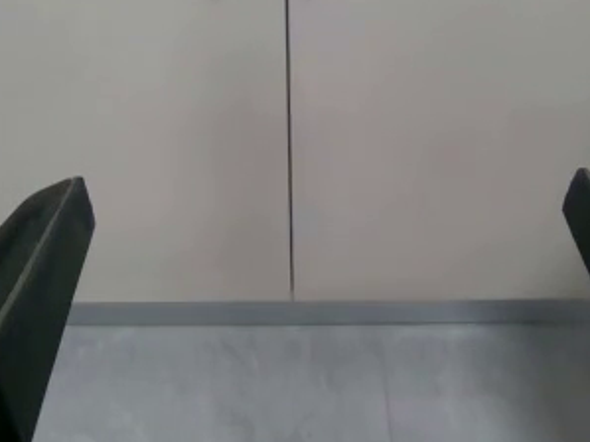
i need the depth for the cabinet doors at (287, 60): About 60.3cm.
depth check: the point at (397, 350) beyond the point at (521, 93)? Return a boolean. True
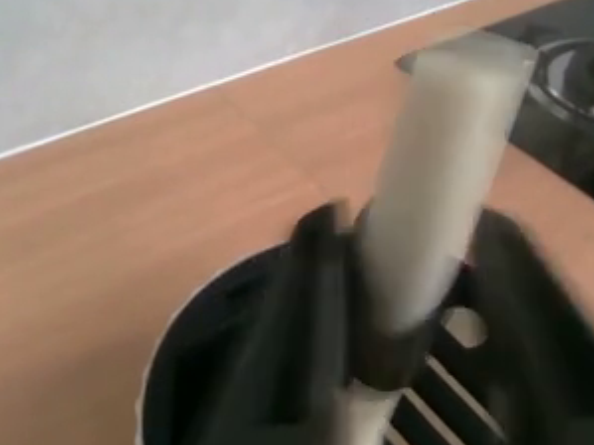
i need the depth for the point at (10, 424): About 41.3cm.
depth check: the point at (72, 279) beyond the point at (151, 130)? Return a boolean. False
